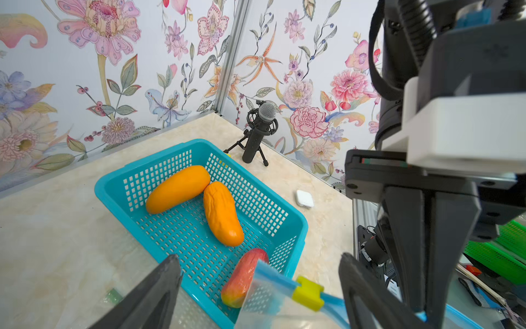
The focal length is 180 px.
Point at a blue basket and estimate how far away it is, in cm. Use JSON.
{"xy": [176, 232], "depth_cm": 39.2}
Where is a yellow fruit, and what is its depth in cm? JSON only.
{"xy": [187, 183], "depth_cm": 41.0}
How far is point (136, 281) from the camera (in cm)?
31.5
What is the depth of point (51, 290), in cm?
27.0
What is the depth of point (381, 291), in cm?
6.9
